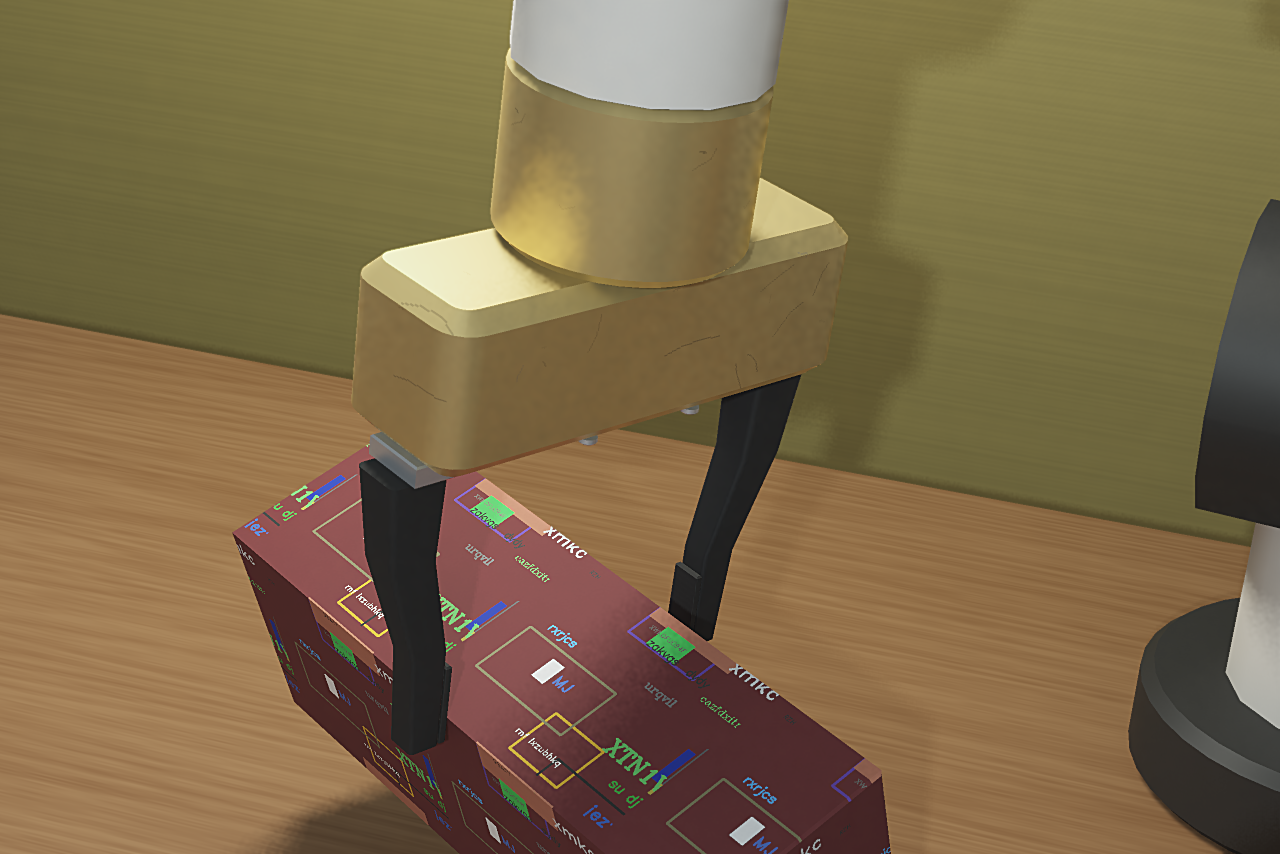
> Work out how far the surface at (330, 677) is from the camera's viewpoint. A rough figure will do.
About 664mm.
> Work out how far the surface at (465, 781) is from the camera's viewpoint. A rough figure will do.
About 615mm.
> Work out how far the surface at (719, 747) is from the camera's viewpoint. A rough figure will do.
About 576mm.
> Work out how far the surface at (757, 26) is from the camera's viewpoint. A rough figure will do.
About 519mm.
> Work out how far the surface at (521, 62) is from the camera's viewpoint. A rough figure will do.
About 531mm.
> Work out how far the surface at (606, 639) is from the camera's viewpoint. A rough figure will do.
About 610mm.
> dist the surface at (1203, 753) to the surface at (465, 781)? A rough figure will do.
Close to 255mm.
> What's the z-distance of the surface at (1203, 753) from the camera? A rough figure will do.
That's 731mm.
